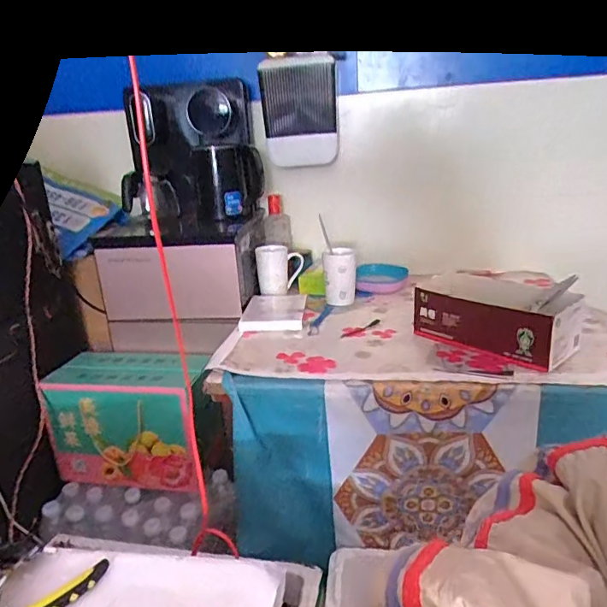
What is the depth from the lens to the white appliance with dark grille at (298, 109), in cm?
113.2
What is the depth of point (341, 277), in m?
1.11
